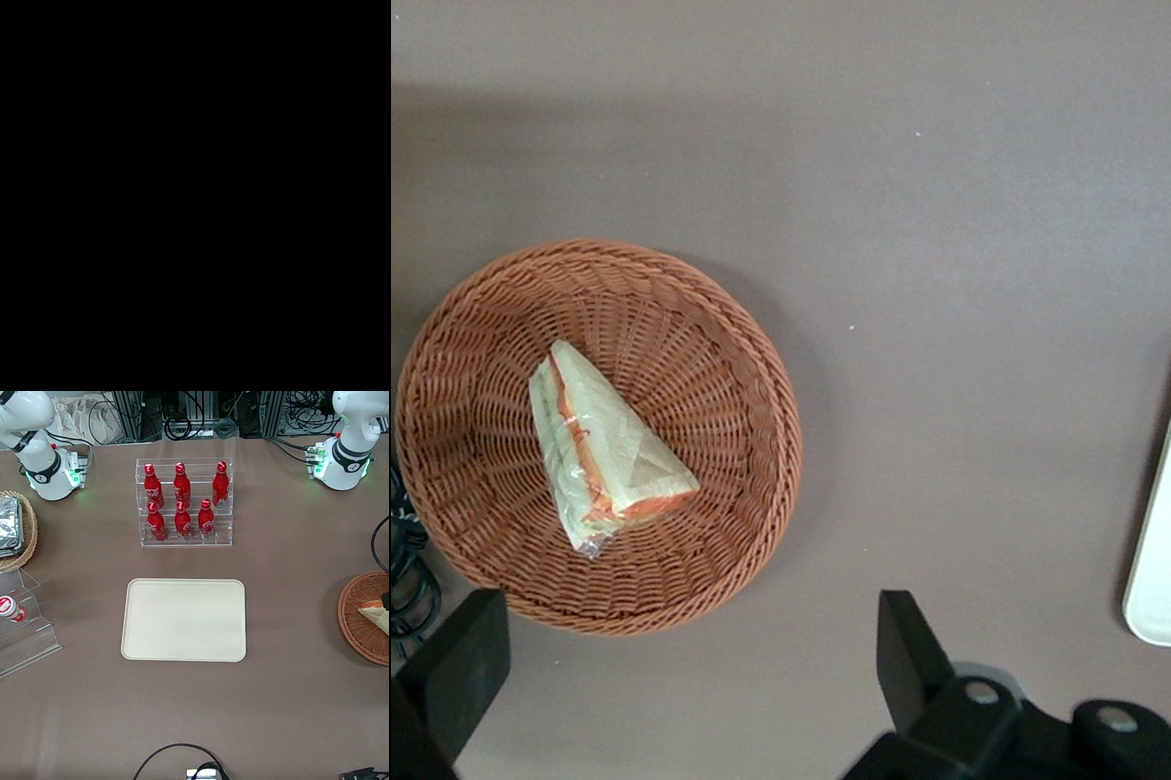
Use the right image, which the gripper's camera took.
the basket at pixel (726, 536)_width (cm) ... 28.9
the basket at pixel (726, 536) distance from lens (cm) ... 48.4
